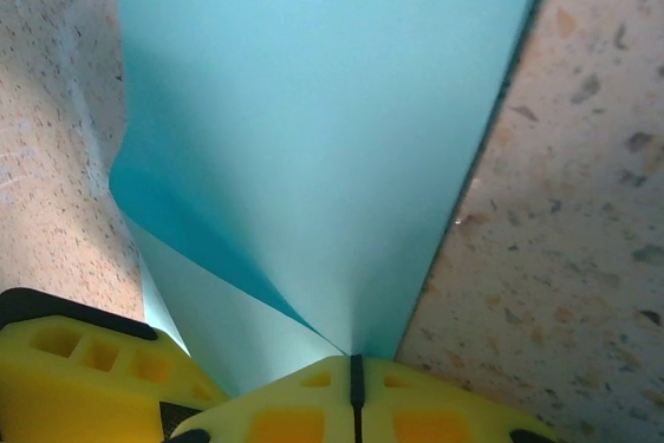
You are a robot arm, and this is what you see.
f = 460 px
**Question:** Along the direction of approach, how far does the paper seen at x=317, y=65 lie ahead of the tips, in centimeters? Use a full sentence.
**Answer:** Only counting the approach direction, the paper seen at x=317, y=65 is forward of the fingertip plane by 1 cm.

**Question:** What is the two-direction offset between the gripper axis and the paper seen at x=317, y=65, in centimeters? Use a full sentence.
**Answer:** The alignment correction needed for the paper seen at x=317, y=65 in gripper coordinates is 1 cm to the left and 6 cm up.

